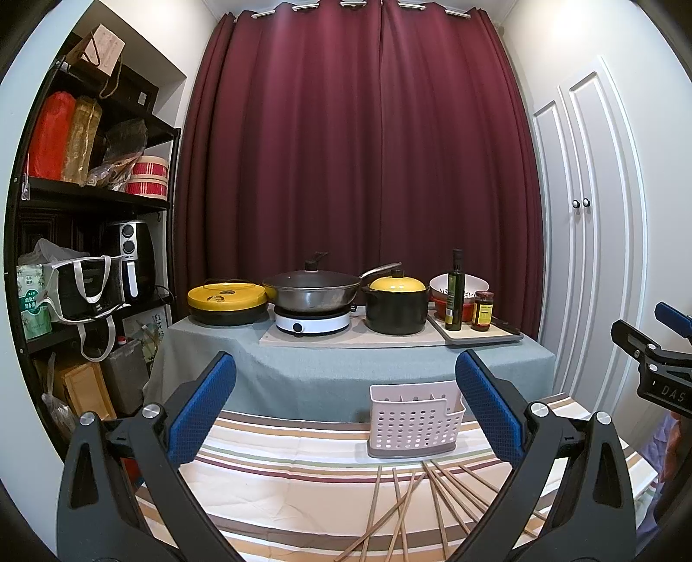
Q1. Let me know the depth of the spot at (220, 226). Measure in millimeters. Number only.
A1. 1148

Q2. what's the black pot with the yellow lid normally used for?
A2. cooking food

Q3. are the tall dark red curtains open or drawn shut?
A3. drawn shut

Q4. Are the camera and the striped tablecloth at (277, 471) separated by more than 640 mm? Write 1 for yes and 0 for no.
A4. 0

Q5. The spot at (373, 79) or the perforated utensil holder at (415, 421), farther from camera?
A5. spot at (373, 79)

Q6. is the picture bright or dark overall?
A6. bright

